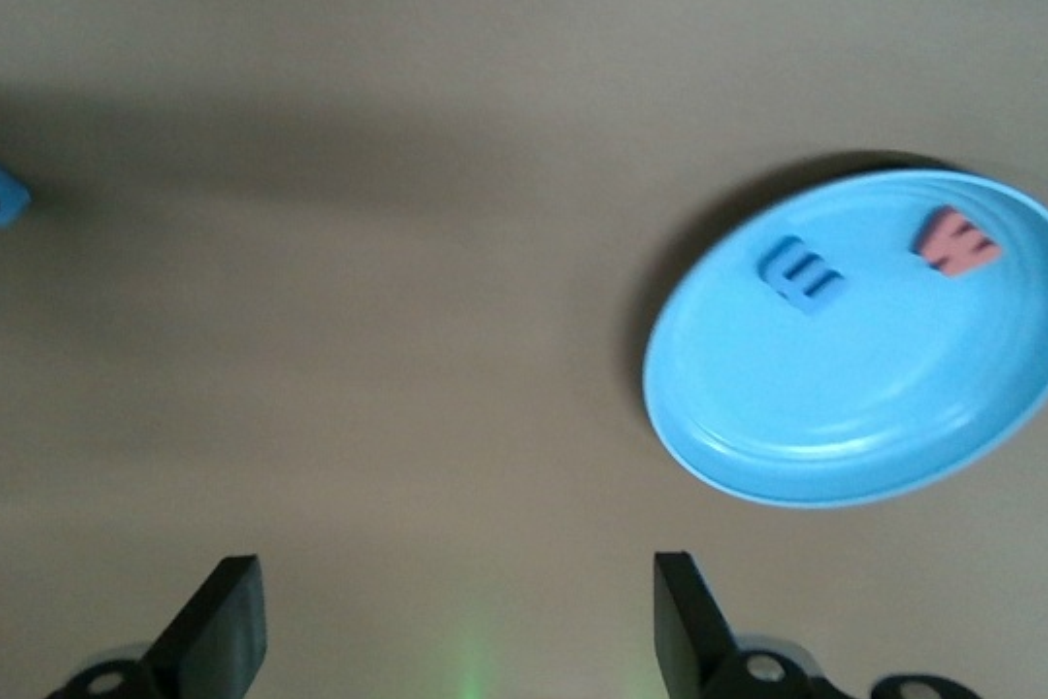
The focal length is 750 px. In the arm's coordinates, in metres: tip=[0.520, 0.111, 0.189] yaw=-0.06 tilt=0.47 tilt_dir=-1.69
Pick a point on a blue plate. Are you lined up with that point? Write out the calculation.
Blue plate: at (882, 325)
Going straight down, the gripper lands at: (489, 187)
Gap right in the image ≈ 0.188 m
Gap up in the image ≈ -0.072 m
Image right, in the arm's axes = (cos(yaw), sin(yaw)) = (cos(-0.06), sin(-0.06)) = (0.998, -0.060)
Image up, in the arm's axes = (-sin(yaw), cos(yaw)) = (0.060, 0.998)
Move = gap right * image right + gap up * image up = 0.188 * (0.998, -0.060) + (-0.072) * (0.060, 0.998) = (0.183, -0.083) m
Target = tip + move = (0.520, 0.111) + (0.183, -0.083) = (0.703, 0.028) m
Distance to move = sqrt(0.183^2 + (-0.083)^2) = 0.201 m
Lined up (within 0.02 m)? 0.201 >= 0.02, so no
